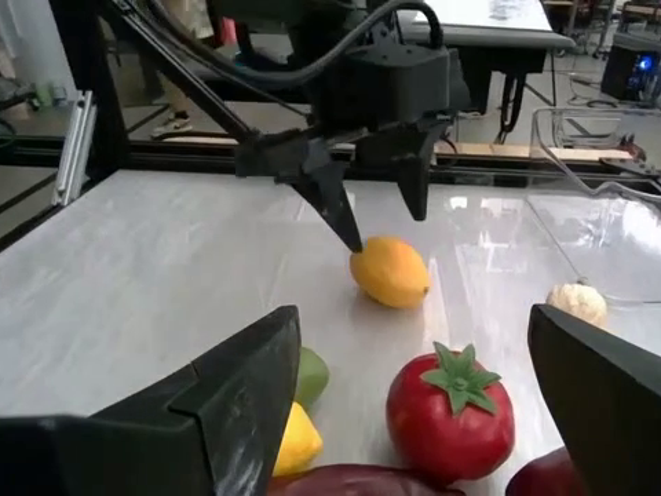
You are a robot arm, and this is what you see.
how far between the surface at (649, 31) and the surface at (526, 266)
Roughly is fine. Reply in plain English.
=> The distance separating the surface at (649, 31) and the surface at (526, 266) is roughly 5.01 m.
how far between the surface at (33, 192) and the surface at (181, 183)
Roughly is fine. Reply in plain English.
=> The distance separating the surface at (33, 192) and the surface at (181, 183) is roughly 0.18 m.
how far between the surface at (415, 157) and the surface at (563, 190)
Roughly is fine. Reply in plain English.
=> The distance separating the surface at (415, 157) and the surface at (563, 190) is roughly 0.33 m.
Which has the lower depth value, the surface at (526, 266) or the surface at (415, 157)? Reply in plain English.
=> Measured from the camera, the closer of the surface at (526, 266) and the surface at (415, 157) is the surface at (415, 157).
